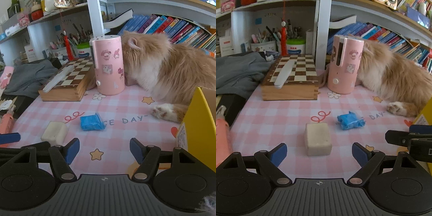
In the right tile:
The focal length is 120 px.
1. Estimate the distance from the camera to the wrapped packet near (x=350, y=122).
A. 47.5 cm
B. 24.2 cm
B
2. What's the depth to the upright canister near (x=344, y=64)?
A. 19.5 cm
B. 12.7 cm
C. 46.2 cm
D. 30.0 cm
D
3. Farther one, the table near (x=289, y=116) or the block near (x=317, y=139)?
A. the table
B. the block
A
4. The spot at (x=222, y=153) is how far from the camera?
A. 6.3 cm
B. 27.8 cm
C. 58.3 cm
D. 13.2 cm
D
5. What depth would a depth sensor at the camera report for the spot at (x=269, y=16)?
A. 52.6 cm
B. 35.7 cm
A
